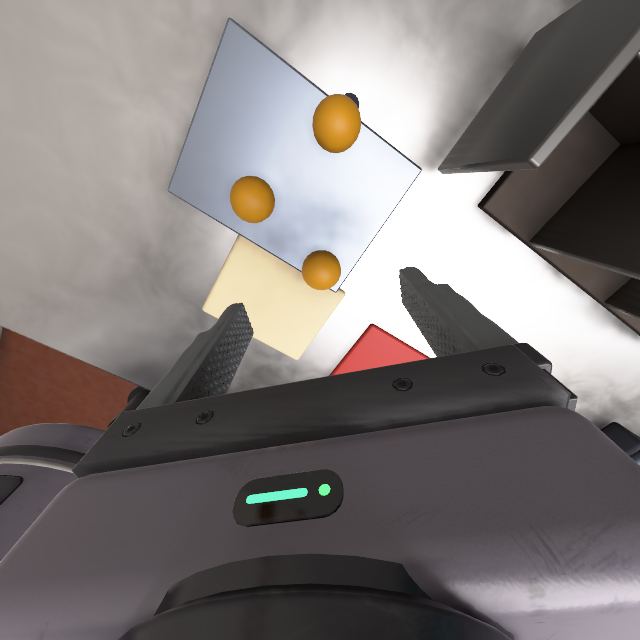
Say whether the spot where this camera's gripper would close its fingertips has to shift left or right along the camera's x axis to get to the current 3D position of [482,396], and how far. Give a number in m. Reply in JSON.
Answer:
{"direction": "right", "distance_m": 0.032}

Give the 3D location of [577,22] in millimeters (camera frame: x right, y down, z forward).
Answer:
(138, -159, 152)

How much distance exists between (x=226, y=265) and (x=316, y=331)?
114 millimetres

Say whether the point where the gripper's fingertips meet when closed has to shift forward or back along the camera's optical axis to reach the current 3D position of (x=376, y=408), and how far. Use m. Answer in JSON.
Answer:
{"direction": "back", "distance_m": 0.123}

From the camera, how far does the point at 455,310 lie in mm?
113

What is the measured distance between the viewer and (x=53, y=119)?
233 millimetres

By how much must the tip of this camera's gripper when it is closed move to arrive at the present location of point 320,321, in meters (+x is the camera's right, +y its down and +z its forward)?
(-0.001, 0.013, 0.117)

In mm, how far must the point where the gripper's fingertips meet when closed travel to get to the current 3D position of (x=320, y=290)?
104

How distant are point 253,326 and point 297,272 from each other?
0.078 m

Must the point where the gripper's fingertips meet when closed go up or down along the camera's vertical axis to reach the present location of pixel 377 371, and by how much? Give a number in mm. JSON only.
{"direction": "down", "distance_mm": 25}

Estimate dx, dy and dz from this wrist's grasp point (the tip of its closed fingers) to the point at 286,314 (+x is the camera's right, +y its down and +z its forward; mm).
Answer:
(-37, 5, 114)

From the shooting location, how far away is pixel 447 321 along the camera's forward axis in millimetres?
109

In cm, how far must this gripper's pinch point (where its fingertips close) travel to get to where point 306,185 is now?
11.0

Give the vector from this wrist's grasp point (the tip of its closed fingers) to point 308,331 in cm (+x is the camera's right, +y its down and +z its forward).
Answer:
(-1.4, 2.4, 12.3)

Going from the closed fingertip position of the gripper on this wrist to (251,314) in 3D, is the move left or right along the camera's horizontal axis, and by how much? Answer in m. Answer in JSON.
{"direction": "left", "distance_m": 0.074}

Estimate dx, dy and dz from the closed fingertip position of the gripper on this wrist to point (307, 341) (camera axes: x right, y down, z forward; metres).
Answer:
(-0.015, 0.035, 0.128)

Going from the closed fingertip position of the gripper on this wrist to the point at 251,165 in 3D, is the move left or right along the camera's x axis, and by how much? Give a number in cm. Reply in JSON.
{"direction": "left", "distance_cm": 5.6}

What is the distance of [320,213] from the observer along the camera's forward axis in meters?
0.242

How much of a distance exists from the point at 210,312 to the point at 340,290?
5.47 inches

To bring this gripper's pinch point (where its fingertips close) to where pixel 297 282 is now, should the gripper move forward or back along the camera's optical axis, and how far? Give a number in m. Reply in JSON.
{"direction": "forward", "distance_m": 0.098}
